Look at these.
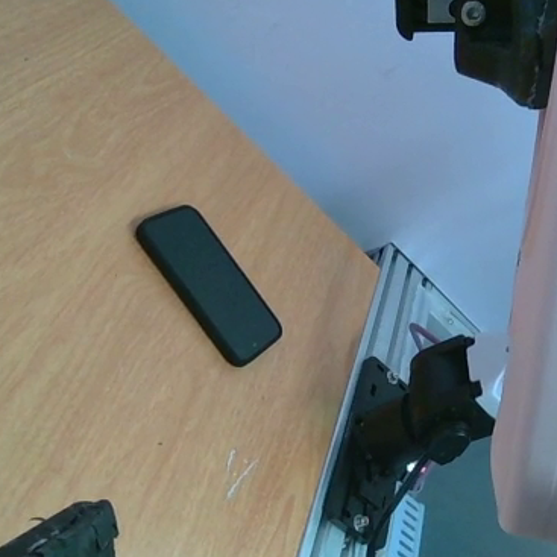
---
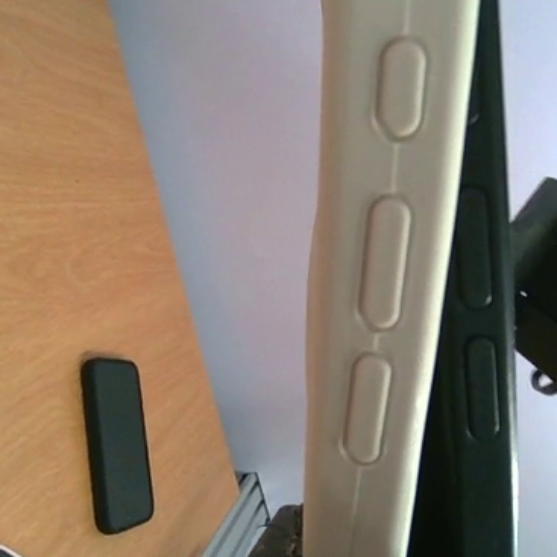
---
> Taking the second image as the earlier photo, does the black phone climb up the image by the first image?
Yes.
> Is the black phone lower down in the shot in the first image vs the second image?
No.
